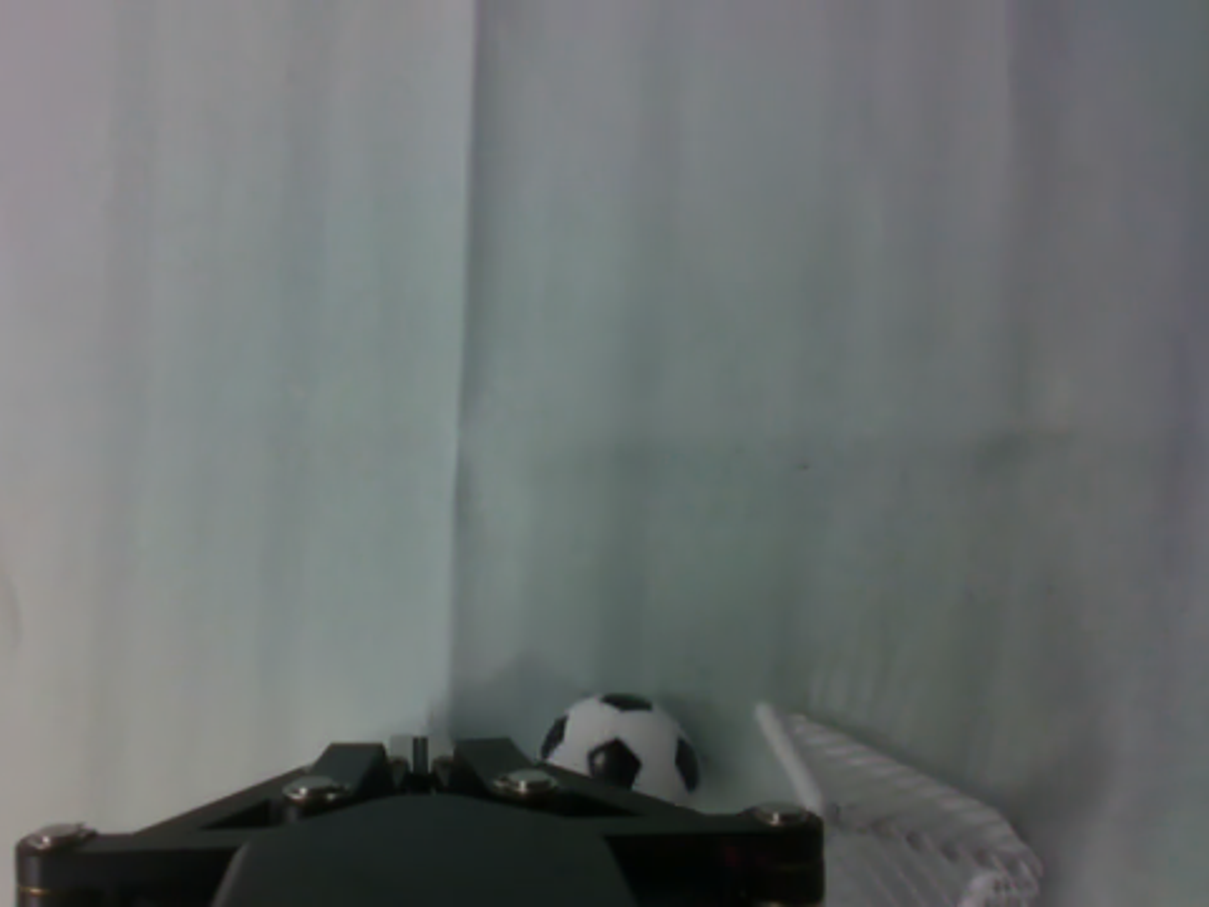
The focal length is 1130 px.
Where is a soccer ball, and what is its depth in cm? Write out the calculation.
Pixel: (615, 739)
Endpoints: (556, 718), (695, 764)
Apparent span = sqrt((695 - 556)^2 + (764 - 718)^2) = 146 px
True span ≈ 3.0 cm
Depth = focal length * true span / apparent span = 1130 * 3.0 / 146 = 23.2 cm
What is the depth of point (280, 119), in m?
0.252
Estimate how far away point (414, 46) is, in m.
0.249
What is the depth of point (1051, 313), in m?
0.243
